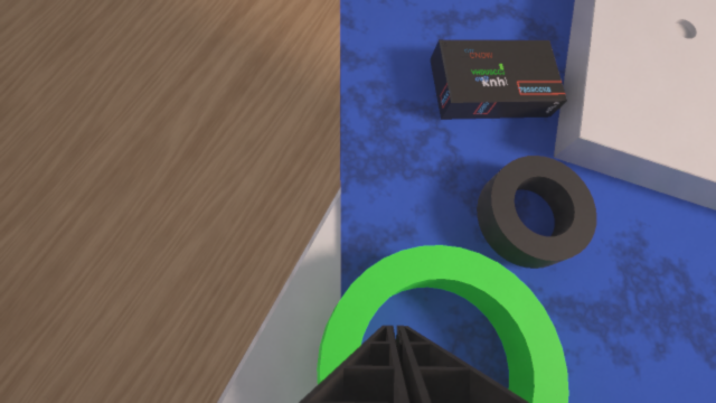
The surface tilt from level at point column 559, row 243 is 0 degrees.
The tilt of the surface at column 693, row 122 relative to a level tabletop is 0 degrees.
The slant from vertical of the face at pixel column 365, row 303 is 90 degrees.
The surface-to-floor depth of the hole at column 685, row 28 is 0.004 m.
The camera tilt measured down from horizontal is 69 degrees.
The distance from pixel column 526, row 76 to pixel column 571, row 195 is 0.071 m.
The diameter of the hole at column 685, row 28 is 0.015 m.
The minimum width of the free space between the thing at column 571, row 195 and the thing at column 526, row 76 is 0.032 m.
